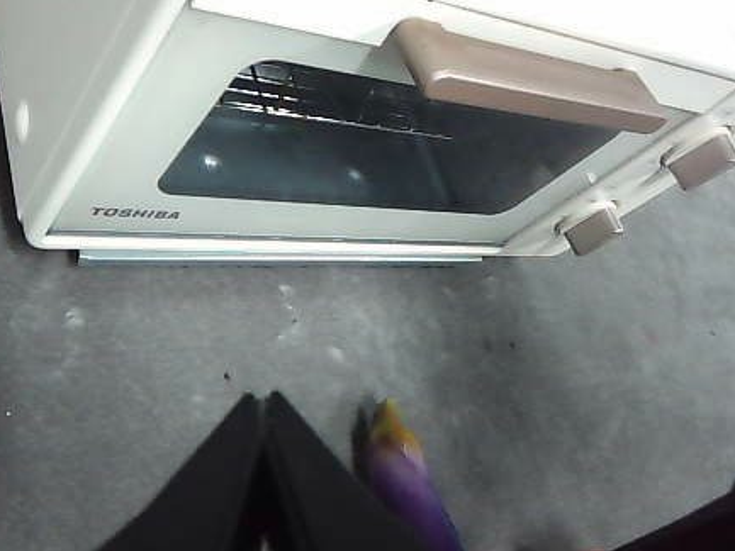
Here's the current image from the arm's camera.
What is the vertical displacement of the handle at (464, 70) from the gripper axis in the gripper's frame? Answer in a sentence.

In the tool frame, the up-or-down offset from the tool line to the handle at (464, 70) is 3.1 cm up.

Is the handle at (464, 70) located at the right of the gripper, in this picture?

Yes.

How much farther forward along the gripper's axis is the handle at (464, 70) than the fingertips? Answer in a sentence.

To be level with the handle at (464, 70), the gripper must still advance 15.0 cm.

